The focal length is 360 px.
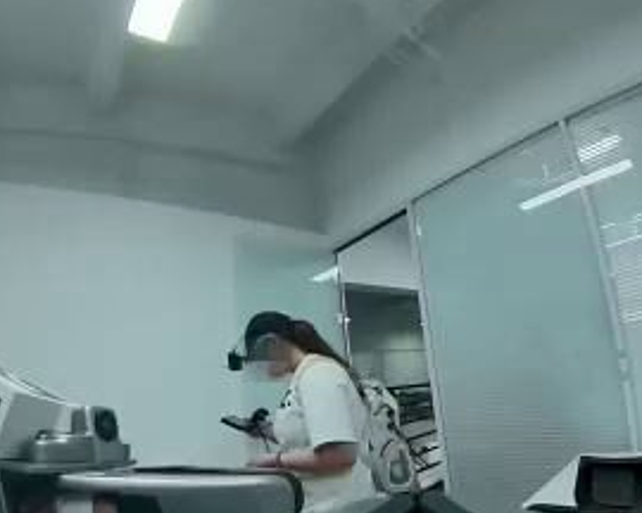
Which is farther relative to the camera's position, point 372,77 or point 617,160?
point 372,77

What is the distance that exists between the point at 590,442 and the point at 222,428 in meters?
2.29

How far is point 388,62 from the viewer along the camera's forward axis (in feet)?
9.27

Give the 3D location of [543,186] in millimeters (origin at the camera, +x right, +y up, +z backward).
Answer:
(1158, 423, -1697)

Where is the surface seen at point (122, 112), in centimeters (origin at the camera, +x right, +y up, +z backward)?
(-156.9, 113.1, -278.5)

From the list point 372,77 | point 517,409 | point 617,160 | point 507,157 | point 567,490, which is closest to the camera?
point 567,490

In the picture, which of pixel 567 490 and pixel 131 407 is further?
pixel 131 407

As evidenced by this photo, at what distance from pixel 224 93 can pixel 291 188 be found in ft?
3.17

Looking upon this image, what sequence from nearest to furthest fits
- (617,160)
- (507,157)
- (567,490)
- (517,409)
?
(567,490)
(617,160)
(517,409)
(507,157)

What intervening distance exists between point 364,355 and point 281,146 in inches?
80.98

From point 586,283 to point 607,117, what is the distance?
88.3cm

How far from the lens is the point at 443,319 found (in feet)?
7.01

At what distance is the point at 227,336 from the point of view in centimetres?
260.8

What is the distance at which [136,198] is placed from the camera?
8.671 ft

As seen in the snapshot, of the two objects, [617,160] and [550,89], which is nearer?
[617,160]

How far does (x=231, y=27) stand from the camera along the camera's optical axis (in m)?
2.46

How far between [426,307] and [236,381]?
1435 mm

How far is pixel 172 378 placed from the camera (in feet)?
7.66

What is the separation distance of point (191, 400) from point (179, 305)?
64.5 centimetres

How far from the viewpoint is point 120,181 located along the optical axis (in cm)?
262.6

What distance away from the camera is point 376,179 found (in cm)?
285.6

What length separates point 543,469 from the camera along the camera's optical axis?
1384mm

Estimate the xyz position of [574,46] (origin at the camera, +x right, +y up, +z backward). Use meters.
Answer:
(1.328, 1.286, -1.628)
